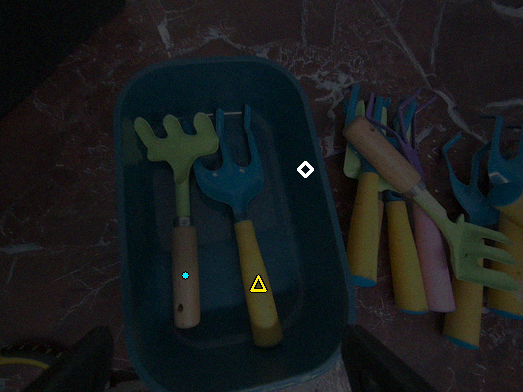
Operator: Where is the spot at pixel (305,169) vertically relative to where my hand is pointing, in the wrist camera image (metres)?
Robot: up by 0.010
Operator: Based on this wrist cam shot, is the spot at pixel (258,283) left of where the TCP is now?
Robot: No.
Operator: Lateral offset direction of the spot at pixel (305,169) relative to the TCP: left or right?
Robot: right
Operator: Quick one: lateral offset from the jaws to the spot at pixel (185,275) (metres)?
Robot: left by 0.035
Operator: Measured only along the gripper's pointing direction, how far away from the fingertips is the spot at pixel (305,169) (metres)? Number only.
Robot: 0.146
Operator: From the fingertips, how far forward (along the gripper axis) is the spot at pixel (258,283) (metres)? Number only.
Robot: 0.094
